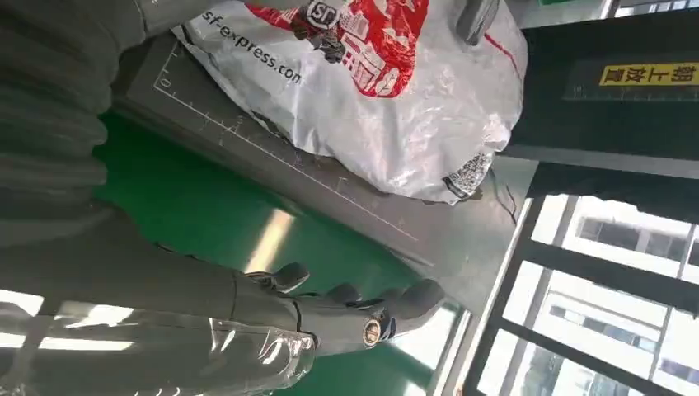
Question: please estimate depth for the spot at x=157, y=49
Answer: 143 millimeters

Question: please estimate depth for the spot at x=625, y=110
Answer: 238 millimeters

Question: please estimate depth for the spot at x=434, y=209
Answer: 316 millimeters

